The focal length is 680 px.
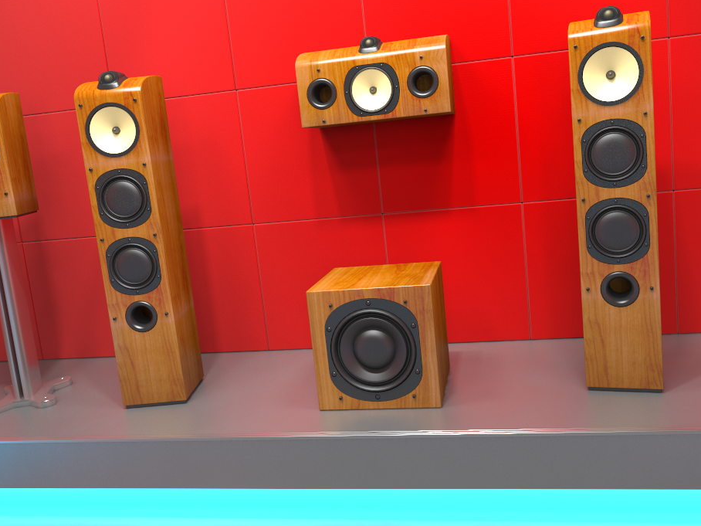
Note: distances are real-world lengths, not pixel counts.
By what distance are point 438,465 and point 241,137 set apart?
1408 millimetres

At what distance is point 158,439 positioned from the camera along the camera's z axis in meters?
1.95

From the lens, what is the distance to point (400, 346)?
6.37 feet

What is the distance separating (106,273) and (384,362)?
0.91 m

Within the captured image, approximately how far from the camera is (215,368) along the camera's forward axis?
2540 mm

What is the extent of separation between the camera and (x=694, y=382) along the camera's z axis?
1.92 meters

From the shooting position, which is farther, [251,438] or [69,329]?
[69,329]

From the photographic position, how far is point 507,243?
2421mm

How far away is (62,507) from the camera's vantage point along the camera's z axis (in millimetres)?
2150

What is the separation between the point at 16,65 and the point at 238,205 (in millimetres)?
1041

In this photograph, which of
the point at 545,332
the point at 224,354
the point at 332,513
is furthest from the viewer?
the point at 224,354

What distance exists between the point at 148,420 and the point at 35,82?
146 cm

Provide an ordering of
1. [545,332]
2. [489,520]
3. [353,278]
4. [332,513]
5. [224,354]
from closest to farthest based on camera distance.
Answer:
1. [489,520]
2. [332,513]
3. [353,278]
4. [545,332]
5. [224,354]

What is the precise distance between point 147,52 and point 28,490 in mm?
1589

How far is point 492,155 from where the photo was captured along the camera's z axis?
238 cm

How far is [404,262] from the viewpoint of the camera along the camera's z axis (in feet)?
8.24

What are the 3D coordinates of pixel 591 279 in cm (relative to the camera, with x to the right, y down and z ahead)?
(67, 5, 188)

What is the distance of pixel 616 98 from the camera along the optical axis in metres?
1.77

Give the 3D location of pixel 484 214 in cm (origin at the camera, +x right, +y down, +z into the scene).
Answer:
(48, -17, 242)

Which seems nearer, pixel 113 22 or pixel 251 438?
pixel 251 438

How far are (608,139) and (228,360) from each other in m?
1.58

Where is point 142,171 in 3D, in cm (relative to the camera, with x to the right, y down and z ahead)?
(-63, -28, 208)

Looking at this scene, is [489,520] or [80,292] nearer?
[489,520]
